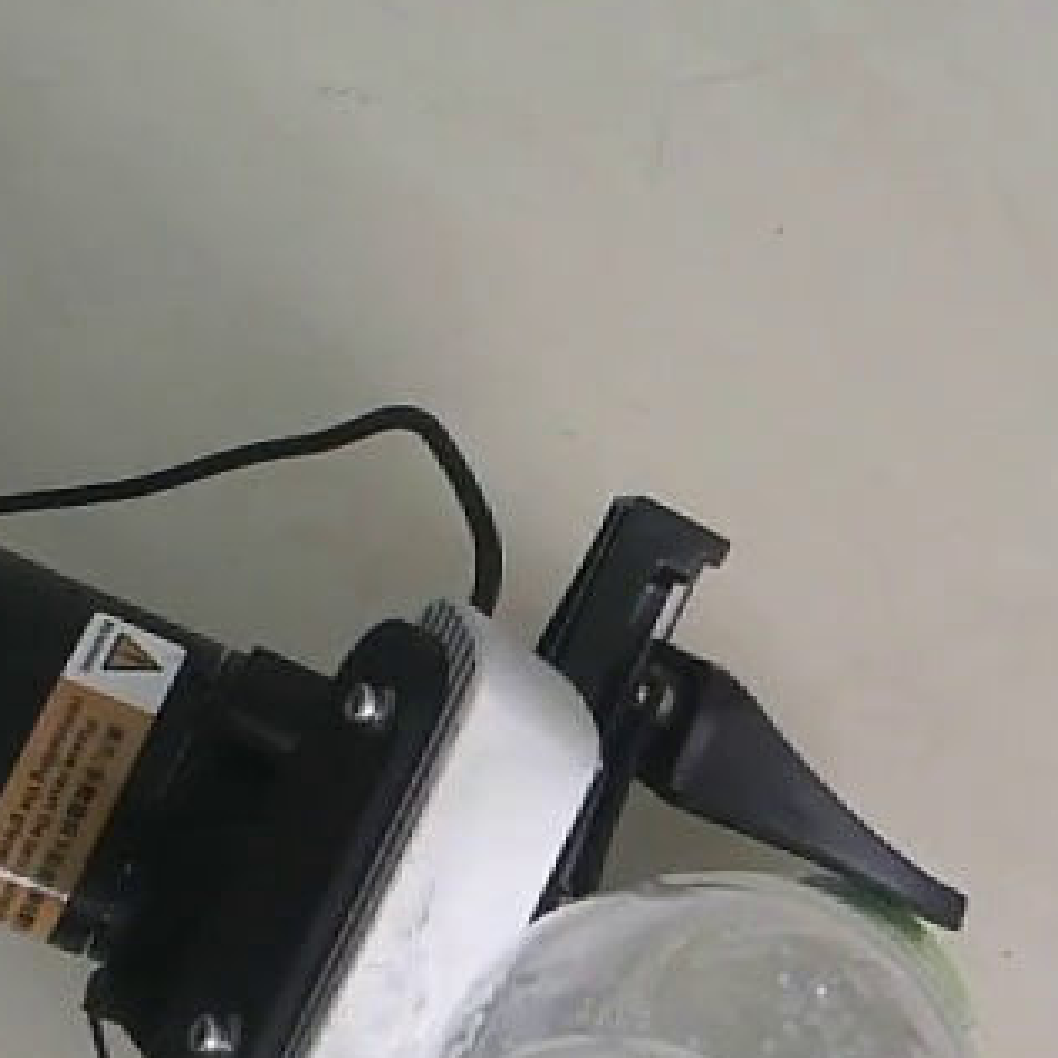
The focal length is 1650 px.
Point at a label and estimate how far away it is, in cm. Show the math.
Position in the image: (68, 781)
Endpoints: (0, 921), (140, 628)
Apparent size = √((140 − 0)² + (921 − 628)²) = 325 px
Actual size ≈ 5.2 cm
Depth = focal length × actual size ÷ apparent size = 1650 × 5.2 ÷ 325 = 26.4 cm
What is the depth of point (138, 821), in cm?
26.1
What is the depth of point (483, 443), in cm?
38.5
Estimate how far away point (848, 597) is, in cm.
36.8
